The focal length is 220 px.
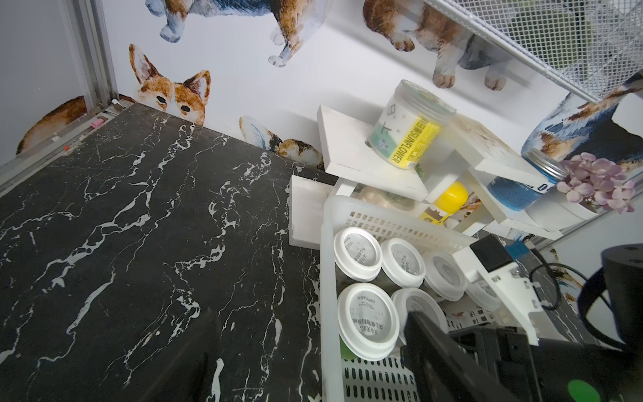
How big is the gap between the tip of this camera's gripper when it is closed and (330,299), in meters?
0.13

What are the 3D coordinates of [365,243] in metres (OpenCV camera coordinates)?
(0.070, 0.062, 0.312)

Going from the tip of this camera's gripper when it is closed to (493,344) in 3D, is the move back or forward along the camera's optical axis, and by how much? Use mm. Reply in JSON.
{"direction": "forward", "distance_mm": 92}

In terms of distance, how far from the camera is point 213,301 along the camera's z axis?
270mm

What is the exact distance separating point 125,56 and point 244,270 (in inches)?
17.52

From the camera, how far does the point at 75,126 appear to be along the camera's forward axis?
1.238 feet

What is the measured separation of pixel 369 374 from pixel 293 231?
20.5 cm

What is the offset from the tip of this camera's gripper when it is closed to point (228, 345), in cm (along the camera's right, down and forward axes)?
(-9.5, 10.4, 15.2)

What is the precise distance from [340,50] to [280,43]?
0.358 ft

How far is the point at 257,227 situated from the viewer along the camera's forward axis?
364mm

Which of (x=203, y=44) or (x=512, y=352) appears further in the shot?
(x=203, y=44)

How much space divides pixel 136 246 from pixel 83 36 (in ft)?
1.19

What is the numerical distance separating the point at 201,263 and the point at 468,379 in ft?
0.99

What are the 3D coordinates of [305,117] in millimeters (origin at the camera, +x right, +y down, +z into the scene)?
(-19, -158, 486)

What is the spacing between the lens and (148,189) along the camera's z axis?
1.099 feet

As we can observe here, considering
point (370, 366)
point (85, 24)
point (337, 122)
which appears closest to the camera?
point (370, 366)

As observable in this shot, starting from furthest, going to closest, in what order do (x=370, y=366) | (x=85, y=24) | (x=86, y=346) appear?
(x=85, y=24)
(x=370, y=366)
(x=86, y=346)

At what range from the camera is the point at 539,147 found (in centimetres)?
51.3

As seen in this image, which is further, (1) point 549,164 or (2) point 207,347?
(1) point 549,164

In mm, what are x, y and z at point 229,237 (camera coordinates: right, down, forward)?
(-126, 57, 333)

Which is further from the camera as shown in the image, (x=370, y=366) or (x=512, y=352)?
(x=370, y=366)

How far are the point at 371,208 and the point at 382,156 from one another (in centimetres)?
7.2

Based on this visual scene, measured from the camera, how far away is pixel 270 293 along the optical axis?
11.89 inches

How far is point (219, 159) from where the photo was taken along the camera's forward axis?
0.43 meters

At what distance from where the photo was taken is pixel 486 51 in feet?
1.31

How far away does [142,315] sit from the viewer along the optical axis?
0.774ft

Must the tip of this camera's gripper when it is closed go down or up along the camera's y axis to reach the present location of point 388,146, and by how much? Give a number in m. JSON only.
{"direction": "up", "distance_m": 0.115}
